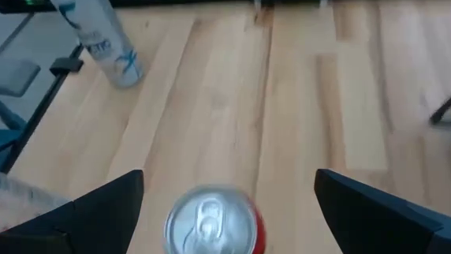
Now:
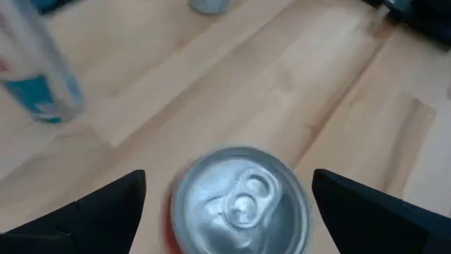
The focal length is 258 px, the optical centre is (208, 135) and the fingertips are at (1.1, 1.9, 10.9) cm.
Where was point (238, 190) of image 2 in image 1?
[202, 218]
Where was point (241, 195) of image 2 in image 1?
[205, 220]
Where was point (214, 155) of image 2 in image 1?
[183, 200]
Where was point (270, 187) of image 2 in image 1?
[220, 205]
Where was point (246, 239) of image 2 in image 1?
[218, 246]
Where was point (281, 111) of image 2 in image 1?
[226, 124]
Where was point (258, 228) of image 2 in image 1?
[223, 235]
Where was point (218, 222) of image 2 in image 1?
[198, 243]
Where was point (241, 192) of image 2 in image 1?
[205, 217]
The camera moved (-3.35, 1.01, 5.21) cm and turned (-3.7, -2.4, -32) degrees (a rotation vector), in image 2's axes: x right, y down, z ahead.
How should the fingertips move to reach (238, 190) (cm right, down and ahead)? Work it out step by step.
Match in image 1: (202, 218)
Lens distortion: small
Without the rotation = (202, 218) rotated by (3.7, 2.4, 32) degrees = (175, 188)
Parallax in x = 175 - 238 = -63 px
Pixels from centre = 175 - 208 = -33 px
Depth = (focal length × move right - pixels from centre × move ahead) / parallax = (258 × (-3.35) - (-33) × 5.21) / (-63) = (-864.3 - (-171.93)) / (-63) = -692.37 / (-63) = 11.0 cm
Right of the camera = (x - centre x) × depth / focal length = (238 - 208) × 11.0 / 258 = 1.3 cm
Down from the camera = (y - centre y) × depth / focal length = (190 - 135) × 11.0 / 258 = 2.3 cm
Offset = (right, down, depth) - fingertips = (1.3, 2.3, 11.0) - (1.1, 1.9, 10.9) = (0.2, 0.4, 0.1) cm
Would closing now pinch that exact spot? yes
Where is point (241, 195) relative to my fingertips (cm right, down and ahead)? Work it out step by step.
Match in image 1: (205, 220)
Lens distortion: small
Without the rotation = (205, 220) rotated by (3.7, 2.4, 32) degrees = (176, 191)
Parallax in x = 176 - 241 = -65 px
Pixels from centre = 176 - 208 = -32 px
Depth = (focal length × move right - pixels from centre × move ahead) / parallax = (258 × (-3.35) - (-32) × 5.21) / (-65) = (-864.3 - (-166.72)) / (-65) = -697.58 / (-65) = 10.7 cm
Right of the camera = (x - centre x) × depth / focal length = (241 - 208) × 10.7 / 258 = 1.4 cm
Down from the camera = (y - centre y) × depth / focal length = (195 - 135) × 10.7 / 258 = 2.5 cm
Offset = (right, down, depth) - fingertips = (1.4, 2.5, 10.7) - (1.1, 1.9, 10.9) = (0.3, 0.6, -0.2) cm
Would closing now pinch that exact spot? yes
